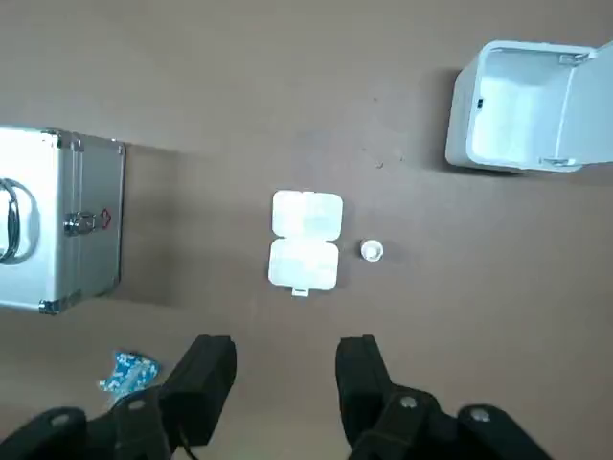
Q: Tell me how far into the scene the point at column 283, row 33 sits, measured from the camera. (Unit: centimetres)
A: 57.4
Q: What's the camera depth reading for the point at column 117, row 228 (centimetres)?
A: 61.7
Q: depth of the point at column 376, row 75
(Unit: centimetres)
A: 57.2
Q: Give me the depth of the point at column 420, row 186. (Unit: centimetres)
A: 58.9
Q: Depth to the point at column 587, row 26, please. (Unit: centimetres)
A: 53.9
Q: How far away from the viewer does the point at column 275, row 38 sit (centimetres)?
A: 57.6
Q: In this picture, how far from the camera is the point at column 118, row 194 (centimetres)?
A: 60.8
